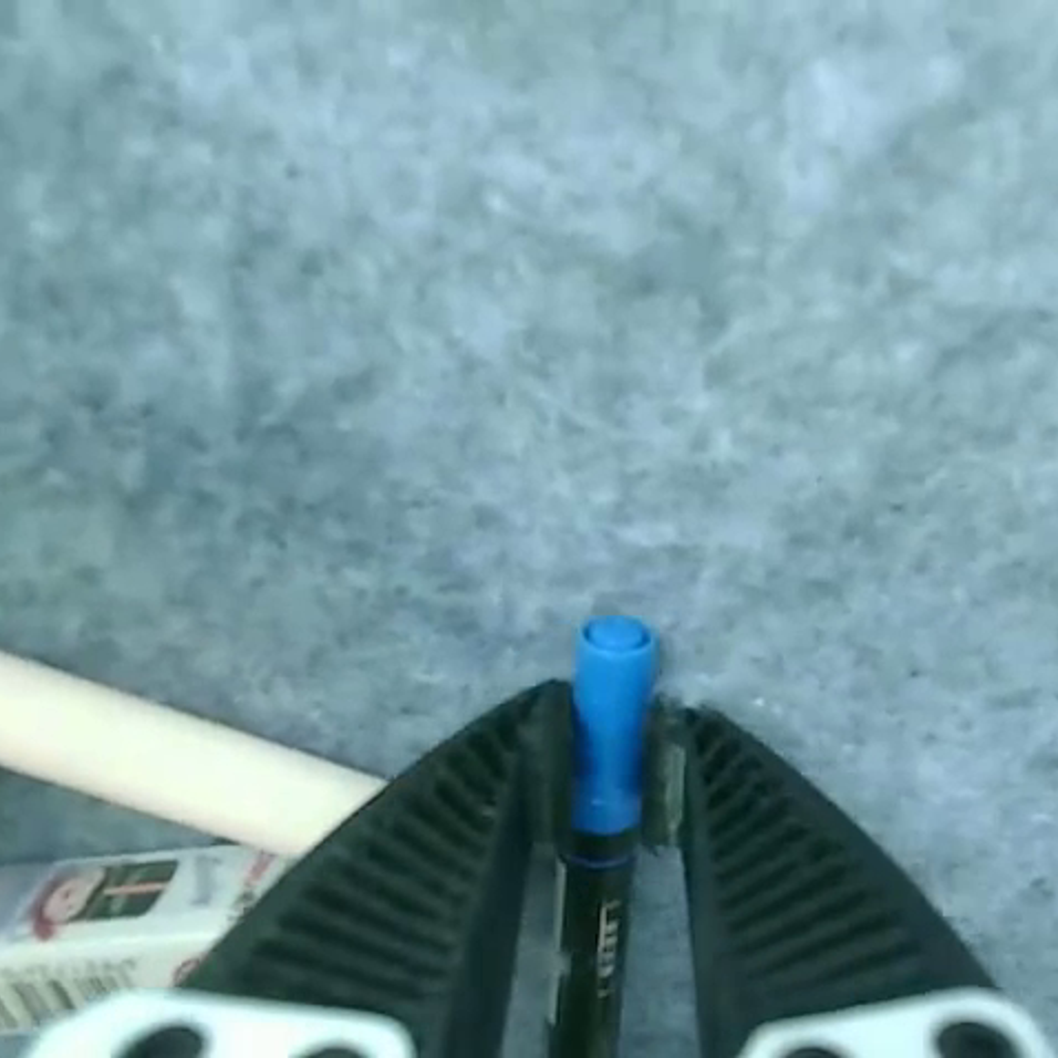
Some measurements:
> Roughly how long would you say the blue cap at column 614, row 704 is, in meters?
0.026 meters
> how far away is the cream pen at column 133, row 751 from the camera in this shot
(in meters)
0.116 meters
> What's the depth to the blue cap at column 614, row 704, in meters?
0.113 meters
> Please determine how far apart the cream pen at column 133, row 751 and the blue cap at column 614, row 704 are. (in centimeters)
5.6 centimeters
